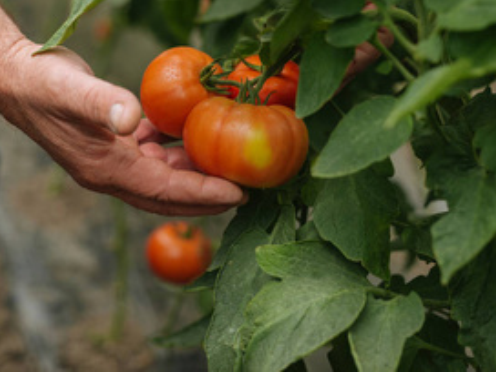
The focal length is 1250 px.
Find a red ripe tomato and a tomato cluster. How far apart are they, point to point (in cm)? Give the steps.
Red ripe tomato: at (245, 141), depth ≈ 85.7 cm
Tomato cluster: at (225, 119), depth ≈ 87.1 cm
Offset across the image ≈ 2.0 cm
Depth offset = 87.1 − 85.7 = 1.4 cm
Distance = √(offset across the image² + depth offset²) = √(2.0² + 1.4²) = 2.4 cm
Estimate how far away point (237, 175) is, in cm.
87.6
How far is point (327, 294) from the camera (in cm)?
78.1
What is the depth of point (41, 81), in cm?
87.9
